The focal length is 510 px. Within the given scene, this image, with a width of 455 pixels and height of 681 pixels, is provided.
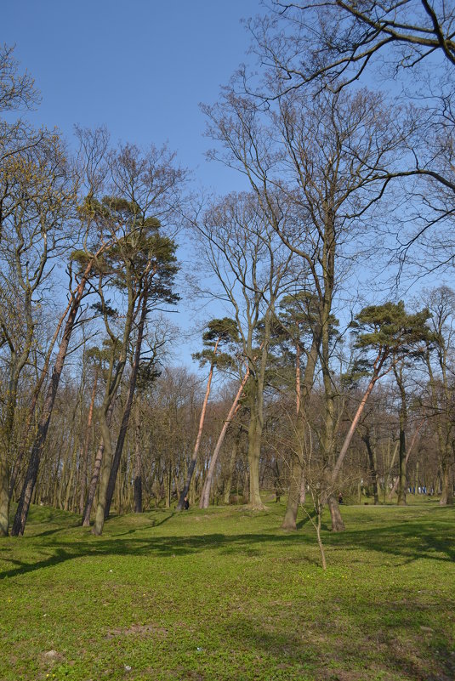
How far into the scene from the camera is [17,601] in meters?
6.49

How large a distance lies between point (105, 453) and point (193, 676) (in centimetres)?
1139

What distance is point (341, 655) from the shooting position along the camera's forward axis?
4852 mm

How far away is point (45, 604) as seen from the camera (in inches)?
252

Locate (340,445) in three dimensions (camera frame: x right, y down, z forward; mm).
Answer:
(9165, 8476, 41062)

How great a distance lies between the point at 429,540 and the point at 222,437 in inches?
635

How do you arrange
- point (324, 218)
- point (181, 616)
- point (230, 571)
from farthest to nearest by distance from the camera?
point (324, 218) > point (230, 571) > point (181, 616)

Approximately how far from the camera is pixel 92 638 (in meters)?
5.22

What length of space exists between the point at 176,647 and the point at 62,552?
6807 mm

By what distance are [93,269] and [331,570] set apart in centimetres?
1374

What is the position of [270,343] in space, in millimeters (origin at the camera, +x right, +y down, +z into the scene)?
(2169, 170, 25344)

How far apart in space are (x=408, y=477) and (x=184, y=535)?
146ft

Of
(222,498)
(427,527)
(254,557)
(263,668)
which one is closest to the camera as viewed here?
(263,668)

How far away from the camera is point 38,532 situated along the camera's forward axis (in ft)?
62.6

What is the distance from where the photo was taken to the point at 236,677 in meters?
4.33

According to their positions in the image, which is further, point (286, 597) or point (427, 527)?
point (427, 527)

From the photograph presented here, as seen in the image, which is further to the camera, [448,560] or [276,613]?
[448,560]

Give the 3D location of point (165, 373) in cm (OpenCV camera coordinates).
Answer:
(-536, 286, 4372)

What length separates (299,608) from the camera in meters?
6.38

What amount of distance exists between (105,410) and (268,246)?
30.4 feet

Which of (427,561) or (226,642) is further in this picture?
(427,561)

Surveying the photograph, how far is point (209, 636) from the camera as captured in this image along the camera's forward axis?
5320mm

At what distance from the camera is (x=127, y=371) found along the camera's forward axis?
33656 millimetres
